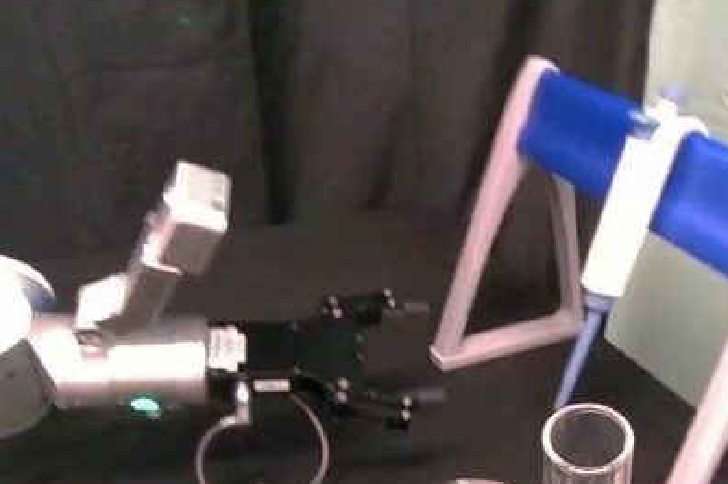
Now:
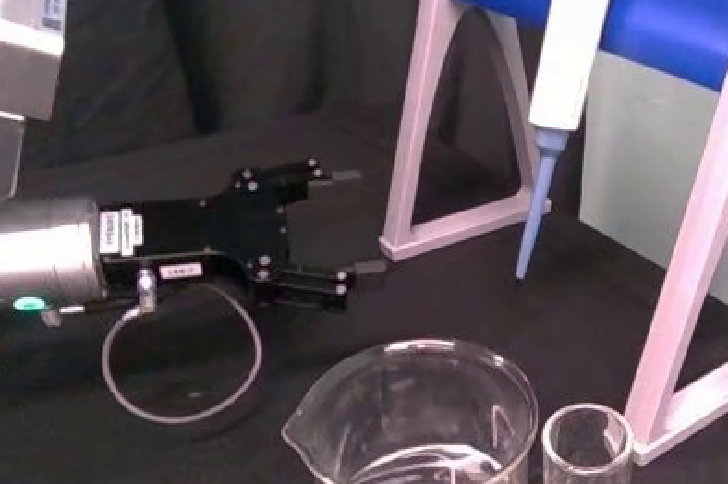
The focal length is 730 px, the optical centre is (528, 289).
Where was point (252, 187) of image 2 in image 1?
[337, 314]
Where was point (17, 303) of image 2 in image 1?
[134, 403]
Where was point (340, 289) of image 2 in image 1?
[405, 414]
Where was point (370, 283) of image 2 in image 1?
[430, 408]
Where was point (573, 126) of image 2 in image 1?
[619, 292]
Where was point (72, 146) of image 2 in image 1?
hidden
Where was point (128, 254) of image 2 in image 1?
[232, 370]
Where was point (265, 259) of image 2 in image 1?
[344, 382]
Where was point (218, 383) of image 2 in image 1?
[284, 478]
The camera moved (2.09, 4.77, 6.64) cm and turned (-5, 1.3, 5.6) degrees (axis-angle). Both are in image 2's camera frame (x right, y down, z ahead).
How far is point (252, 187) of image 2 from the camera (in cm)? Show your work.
In image 1: (337, 314)
Lens distortion: small
With the camera's turn undone = (337, 314) rotated by (5, -1.3, -5.6) degrees = (320, 270)
Disparity in y = 270 - 187 = 83 px
Pixels from centre = 270 - 289 = -19 px
Depth = (focal length * move down - pixels from centre * move ahead) / disparity = (730 * 4.77 - (-19) * 6.64) / 83 = (3482.1 - (-126.16)) / 83 = 3608.26 / 83 = 43.5 cm
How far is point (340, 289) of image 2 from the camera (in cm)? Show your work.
In image 1: (405, 414)
Lens distortion: small
With the camera's turn undone = (405, 414) rotated by (5, -1.3, -5.6) degrees = (399, 362)
Disparity in y = 362 - 289 = 73 px
Pixels from centre = 362 - 289 = 73 px
Depth = (focal length * move down - pixels from centre * move ahead) / disparity = (730 * 4.77 - 73 * 6.64) / 73 = (3482.1 - 484.72) / 73 = 2997.38 / 73 = 41.1 cm
